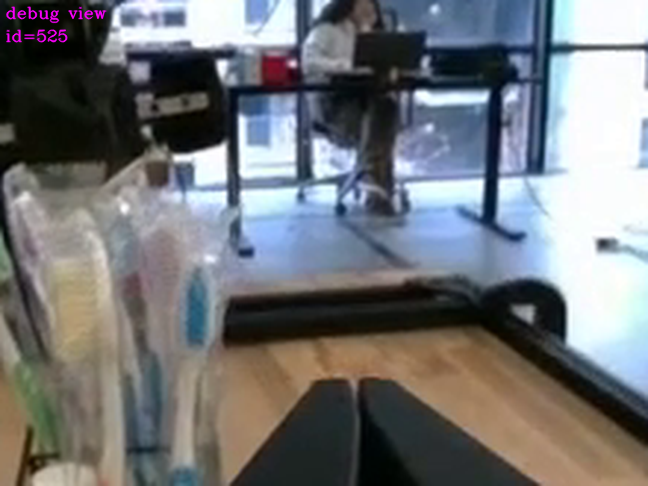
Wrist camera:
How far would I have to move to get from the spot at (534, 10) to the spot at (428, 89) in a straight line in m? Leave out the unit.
1.06

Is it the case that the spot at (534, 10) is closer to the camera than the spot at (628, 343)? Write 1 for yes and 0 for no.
0

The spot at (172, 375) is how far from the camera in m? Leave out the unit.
0.28

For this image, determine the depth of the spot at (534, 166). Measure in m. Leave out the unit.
5.16

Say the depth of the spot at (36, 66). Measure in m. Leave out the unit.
0.57

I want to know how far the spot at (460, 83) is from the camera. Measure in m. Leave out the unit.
4.50

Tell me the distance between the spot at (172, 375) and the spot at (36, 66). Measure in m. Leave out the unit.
0.34

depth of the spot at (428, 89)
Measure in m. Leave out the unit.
4.35

